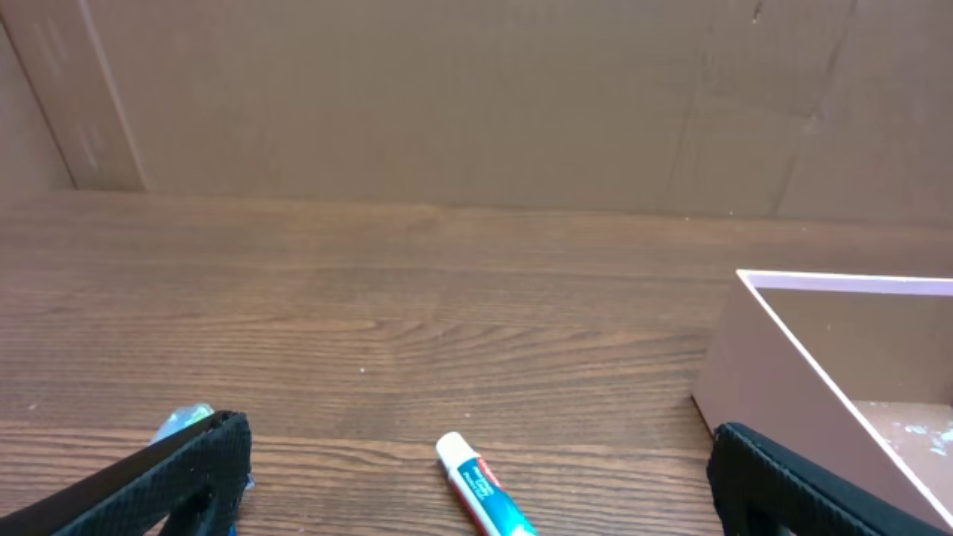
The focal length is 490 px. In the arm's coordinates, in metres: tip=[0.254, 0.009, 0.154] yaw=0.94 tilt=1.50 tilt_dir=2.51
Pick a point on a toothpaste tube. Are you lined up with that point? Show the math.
Toothpaste tube: pixel (484, 489)
Spot straight below the gripper: below the picture
Gap right in the picture: about 0.011 m
Gap up in the picture: about 0.091 m
Picture right, in the arm's axes = (cos(yaw), sin(yaw)) = (cos(0.94), sin(0.94)) = (0.590, 0.808)
Picture up, in the arm's axes = (-sin(yaw), cos(yaw)) = (-0.808, 0.590)
Move = gap right * picture right + gap up * picture up = 0.011 * (0.590, 0.808) + 0.091 * (-0.808, 0.590) = (-0.067, 0.063) m
Goal = tip + move = (0.254, 0.009) + (-0.067, 0.063) = (0.187, 0.072) m
Length of the move = sqrt((-0.067)^2 + 0.063^2) = 0.092 m
Lined up (within 0.02 m)? 0.092 >= 0.02, so no
